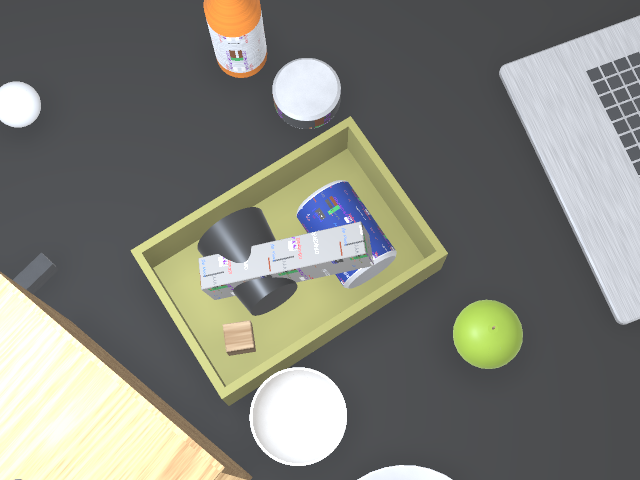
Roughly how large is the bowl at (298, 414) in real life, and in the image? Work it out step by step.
Real size ≈ 10.9 cm
Endpoints: (298, 367), (298, 465)
Apparent size = 465 − 367 = 98 px
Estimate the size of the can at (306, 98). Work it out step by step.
Real size ≈ 8.8 cm
Endpoints: (306, 58), (306, 128)
Apparent size = 128 − 58 = 70 px
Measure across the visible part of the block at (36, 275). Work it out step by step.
Real size ≈ 3.0 cm
Endpoints: (27, 266), (44, 283)
Apparent size = √((44 − 27)² + (283 − 266)²) = 24 px
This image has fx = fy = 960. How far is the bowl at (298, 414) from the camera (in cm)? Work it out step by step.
Distance from the camera = focal length × real size / apparent size = 960 × 10.9 / 98 = 106.8 cm
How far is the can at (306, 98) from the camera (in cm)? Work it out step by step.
Distance from the camera = focal length × real size / apparent size = 960 × 8.8 / 70 = 120.7 cm
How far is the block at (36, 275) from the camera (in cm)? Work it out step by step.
Distance from the camera = focal length × real size / apparent size = 960 × 3.0 / 24 = 120.0 cm
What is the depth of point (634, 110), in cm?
119.0
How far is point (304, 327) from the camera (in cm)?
113.3
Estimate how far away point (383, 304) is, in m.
1.129
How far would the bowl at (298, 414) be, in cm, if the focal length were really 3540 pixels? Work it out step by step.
Distance from the camera = focal length × real size / apparent size = 3540 × 10.9 / 98 = 393.7 cm
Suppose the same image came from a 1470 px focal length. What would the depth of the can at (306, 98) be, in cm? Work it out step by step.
Distance from the camera = focal length × real size / apparent size = 1470 × 8.8 / 70 = 184.8 cm
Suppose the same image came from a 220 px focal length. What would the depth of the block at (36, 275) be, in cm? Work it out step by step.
Distance from the camera = focal length × real size / apparent size = 220 × 3.0 / 24 = 27.5 cm
